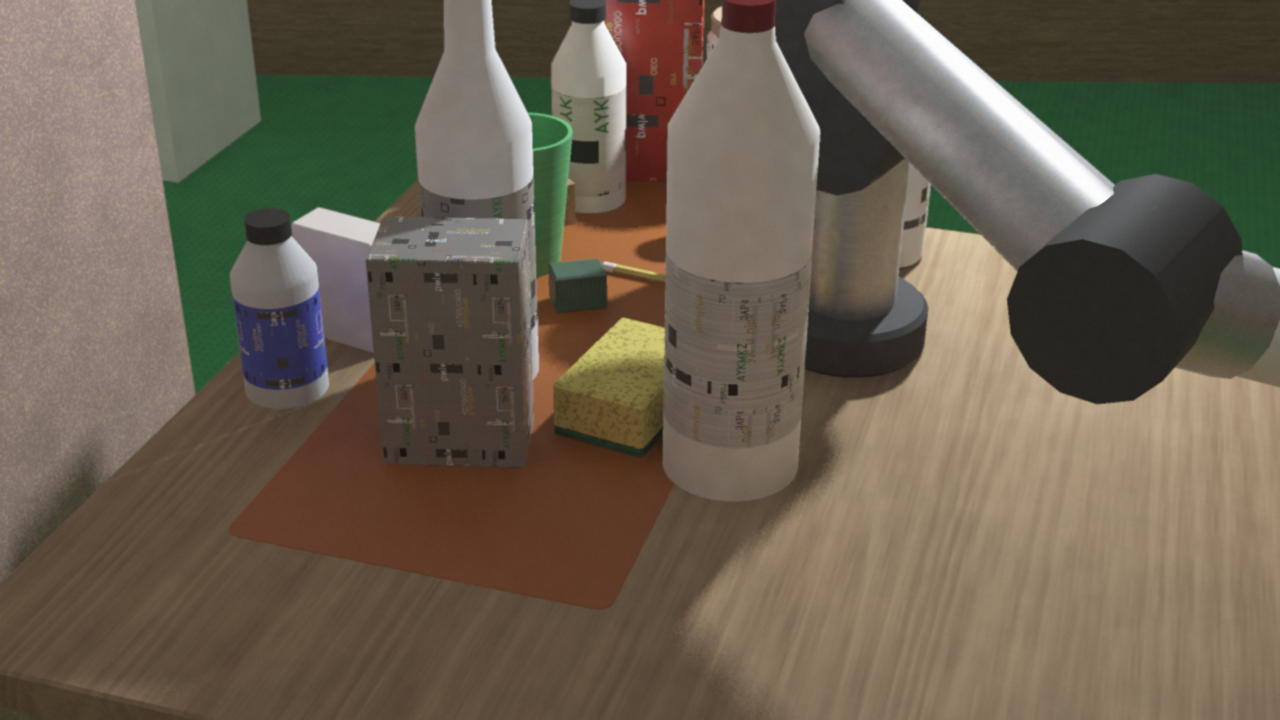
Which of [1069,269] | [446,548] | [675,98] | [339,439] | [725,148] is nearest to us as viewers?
[1069,269]

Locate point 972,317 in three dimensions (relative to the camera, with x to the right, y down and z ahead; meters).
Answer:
(0.251, -0.032, 1.240)

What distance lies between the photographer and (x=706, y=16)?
400.4 centimetres

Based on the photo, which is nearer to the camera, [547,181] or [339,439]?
[339,439]

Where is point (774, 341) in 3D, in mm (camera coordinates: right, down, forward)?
(80, -11, 978)

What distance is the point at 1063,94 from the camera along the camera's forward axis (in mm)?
4008

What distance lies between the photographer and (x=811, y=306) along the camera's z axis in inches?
46.27

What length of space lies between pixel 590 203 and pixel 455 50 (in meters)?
0.367

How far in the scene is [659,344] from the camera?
3.675 feet

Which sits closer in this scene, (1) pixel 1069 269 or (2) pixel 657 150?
(1) pixel 1069 269

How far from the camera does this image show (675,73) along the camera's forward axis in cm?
139.7

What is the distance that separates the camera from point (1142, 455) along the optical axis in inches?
42.47

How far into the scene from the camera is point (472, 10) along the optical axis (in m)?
1.021

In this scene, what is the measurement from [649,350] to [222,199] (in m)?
2.527

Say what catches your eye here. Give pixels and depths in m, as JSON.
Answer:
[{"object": "box", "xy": [452, 340], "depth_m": 1.014}]

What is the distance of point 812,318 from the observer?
1.164 m

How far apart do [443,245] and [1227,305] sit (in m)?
0.455

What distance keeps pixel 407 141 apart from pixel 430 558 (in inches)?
112.21
